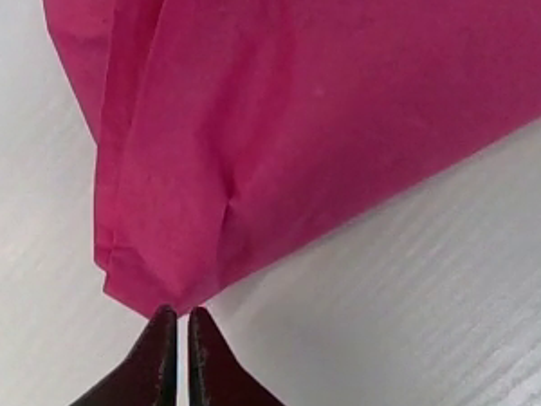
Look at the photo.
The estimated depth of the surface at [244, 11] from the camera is 16 cm.
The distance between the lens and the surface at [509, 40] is 15 cm.
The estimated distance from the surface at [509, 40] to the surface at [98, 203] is 10 cm.
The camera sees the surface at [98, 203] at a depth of 16 cm.
